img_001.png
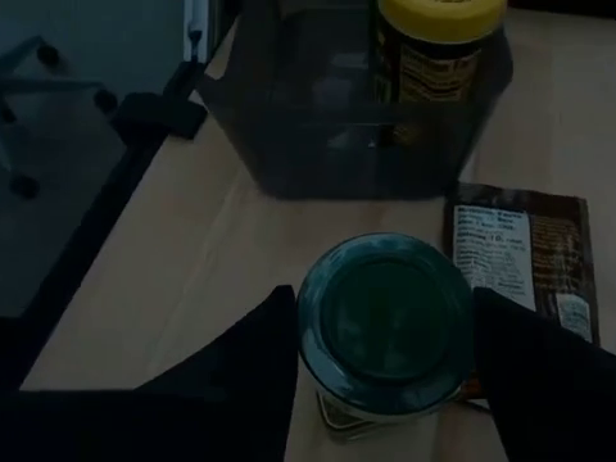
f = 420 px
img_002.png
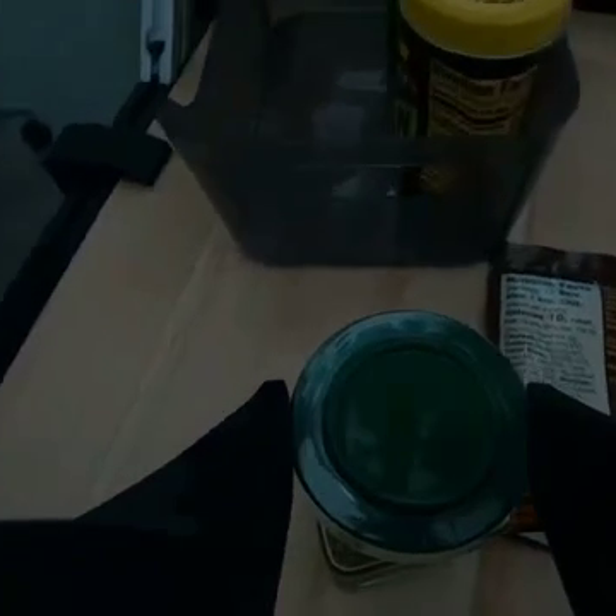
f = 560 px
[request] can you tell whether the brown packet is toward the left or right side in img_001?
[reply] right
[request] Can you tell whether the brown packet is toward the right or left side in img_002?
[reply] right
